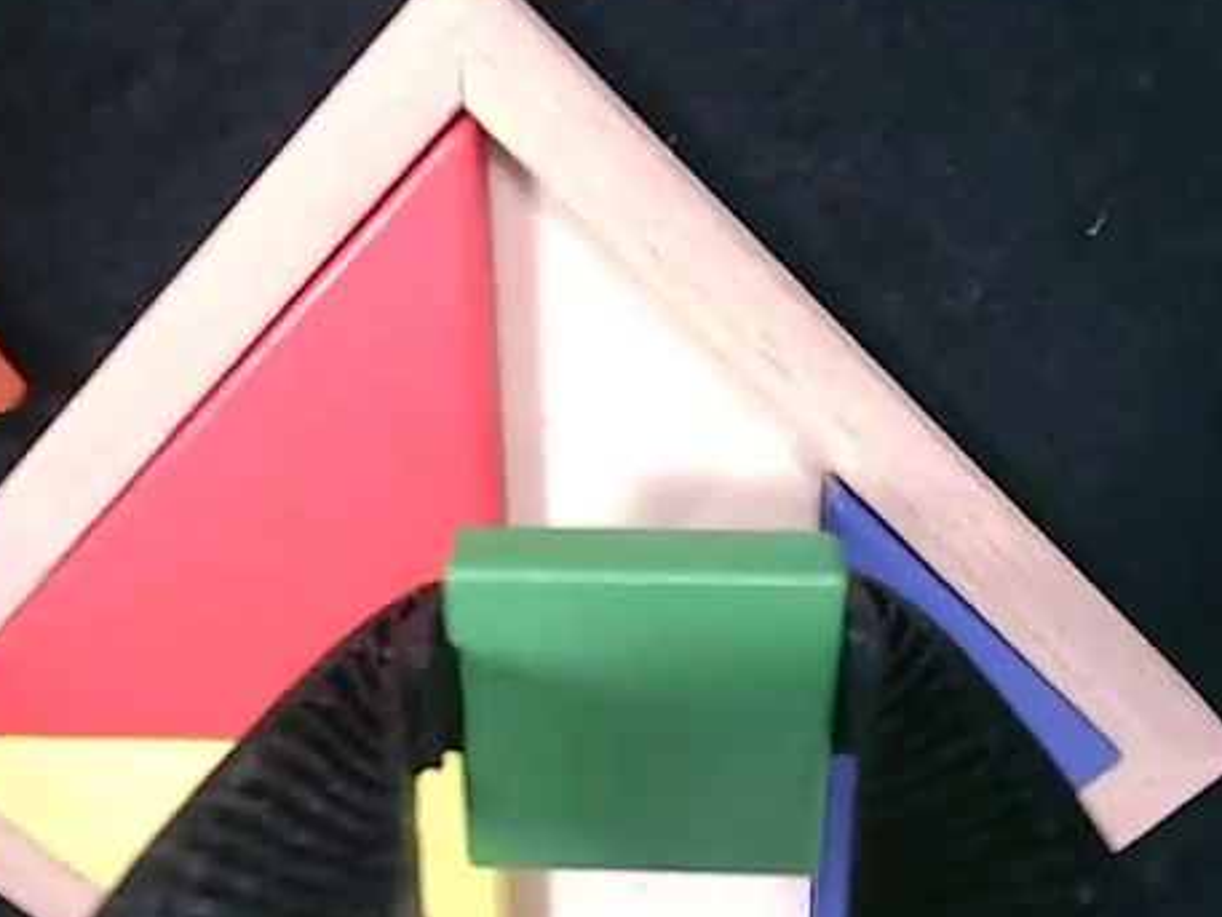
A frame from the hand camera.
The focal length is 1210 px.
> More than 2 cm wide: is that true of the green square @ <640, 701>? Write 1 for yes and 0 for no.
1
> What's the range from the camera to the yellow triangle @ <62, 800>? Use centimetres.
14.7 cm
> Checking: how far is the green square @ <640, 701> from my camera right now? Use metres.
0.119 m
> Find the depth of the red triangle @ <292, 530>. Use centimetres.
13.2 cm
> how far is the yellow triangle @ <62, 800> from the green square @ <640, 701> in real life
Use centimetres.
7.8 cm
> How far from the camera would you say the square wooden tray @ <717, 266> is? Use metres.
0.128 m
